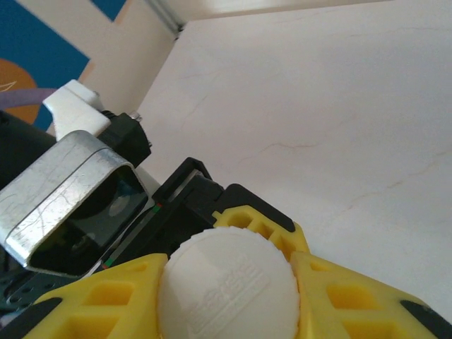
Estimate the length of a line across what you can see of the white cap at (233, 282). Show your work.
True span ≈ 3.8 cm
Opposite edges: (160, 282), (296, 282)
Span in pixels = 296 - 160 = 136 px
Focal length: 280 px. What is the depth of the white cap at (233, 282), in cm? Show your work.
Distance = focal length · true span / span in pixels = 280 · 3.8 / 136 = 7.8 cm
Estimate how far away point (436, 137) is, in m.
0.341
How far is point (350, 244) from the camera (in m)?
0.342
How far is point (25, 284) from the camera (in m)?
0.185
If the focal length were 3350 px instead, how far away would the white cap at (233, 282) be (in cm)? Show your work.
Distance = focal length · true span / span in pixels = 3350 · 3.8 / 136 = 93.6 cm
